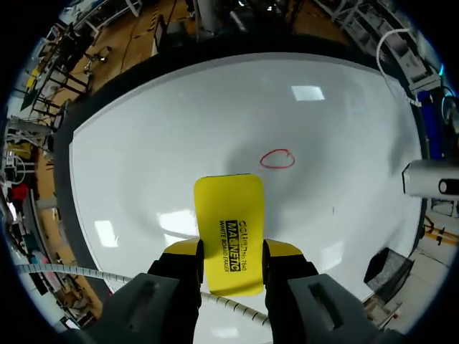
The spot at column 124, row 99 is 0.0 cm above the table.
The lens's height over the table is 17.0 cm.
